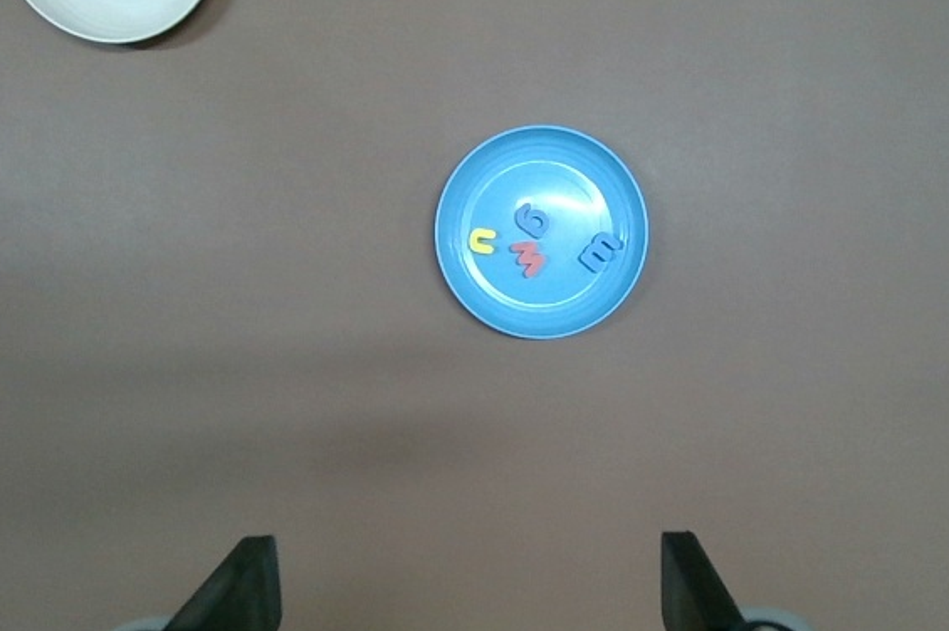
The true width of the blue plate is 198 mm.
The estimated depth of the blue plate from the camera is 621 mm.
